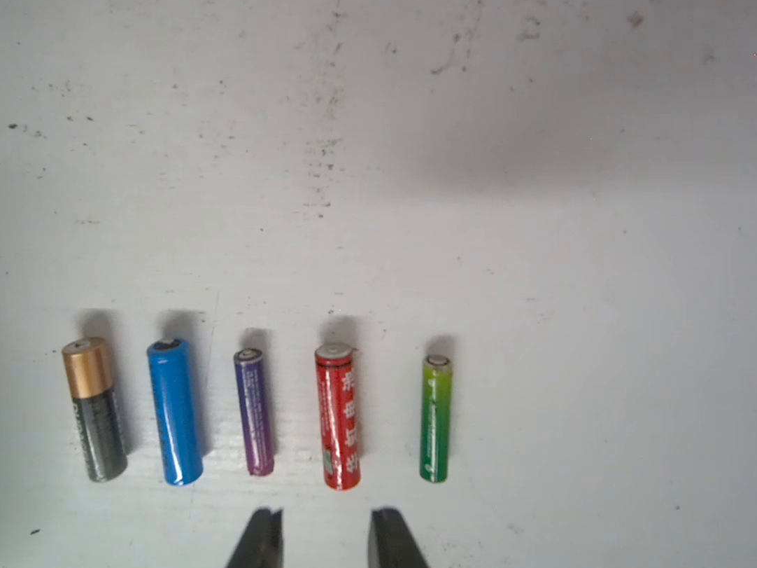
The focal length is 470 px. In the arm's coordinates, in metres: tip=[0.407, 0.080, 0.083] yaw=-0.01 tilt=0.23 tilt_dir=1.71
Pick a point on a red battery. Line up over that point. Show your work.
Red battery: pixel (334, 358)
Where the gripper would land: (322, 383)
Offset right in the picture ≈ 0.004 m
Offset up in the picture ≈ 0.008 m
Picture right, in the arm's axes = (cos(yaw), sin(yaw)) = (cos(-0.01), sin(-0.01)) = (1.000, -0.010)
Picture up, in the arm's axes = (-sin(yaw), cos(yaw)) = (0.010, 1.000)
Move = offset right × picture right + offset up × picture up = 0.004 × (1.000, -0.010) + 0.008 × (0.010, 1.000) = (0.004, 0.008) m
Goal = tip + move = (0.407, 0.080) + (0.004, 0.008) = (0.411, 0.088) m
Length of the move = √(0.004² + 0.008²) = 0.009 m
Lined up to begin with (within 0.02 m)? 0.009 < 0.02, so yes
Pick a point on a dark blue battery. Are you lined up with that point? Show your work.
Dark blue battery: pixel (170, 370)
Where the gripper would land: (322, 383)
Offset right in the picture ≈ -0.052 m
Offset up in the picture ≈ 0.003 m
Picture right, in the arm's axes = (cos(yaw), sin(yaw)) = (cos(-0.01), sin(-0.01)) = (1.000, -0.010)
Picture up, in the arm's axes = (-sin(yaw), cos(yaw)) = (0.010, 1.000)
Move = offset right × picture right + offset up × picture up = -0.052 × (1.000, -0.010) + 0.003 × (0.010, 1.000) = (-0.052, 0.004) m
Goal = tip + move = (0.407, 0.080) + (-0.052, 0.004) = (0.355, 0.084) m
Length of the move = √((-0.052)² + 0.004²) = 0.052 m
Lined up (within 0.02 m)? 0.052 ≥ 0.02, so no
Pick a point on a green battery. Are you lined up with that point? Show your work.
Green battery: pixel (436, 396)
Where the gripper would land: (322, 383)
Offset right in the picture ≈ 0.039 m
Offset up in the picture ≈ -0.006 m
Picture right, in the arm's axes = (cos(yaw), sin(yaw)) = (cos(-0.01), sin(-0.01)) = (1.000, -0.010)
Picture up, in the arm's axes = (-sin(yaw), cos(yaw)) = (0.010, 1.000)
Move = offset right × picture right + offset up × picture up = 0.039 × (1.000, -0.010) + (-0.006) × (0.010, 1.000) = (0.039, -0.006) m
Goal = tip + move = (0.407, 0.080) + (0.039, -0.006) = (0.446, 0.074) m
Length of the move = √(0.039² + (-0.006)²) = 0.039 m
Lined up (within 0.02 m)? 0.039 ≥ 0.02, so no
